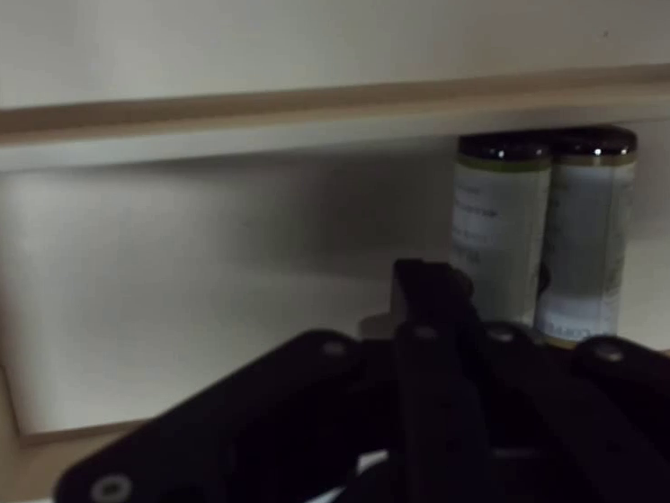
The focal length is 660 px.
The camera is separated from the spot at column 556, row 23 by 17.6 centimeters.
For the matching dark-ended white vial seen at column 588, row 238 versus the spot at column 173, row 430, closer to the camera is the spot at column 173, row 430.
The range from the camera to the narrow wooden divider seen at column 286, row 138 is 15.5 centimeters.
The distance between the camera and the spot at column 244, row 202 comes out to 17.3 centimeters.
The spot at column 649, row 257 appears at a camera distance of 20.7 centimeters.
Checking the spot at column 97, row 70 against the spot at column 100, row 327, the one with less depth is the spot at column 97, row 70.
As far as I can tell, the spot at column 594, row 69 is 18.3 centimeters from the camera.
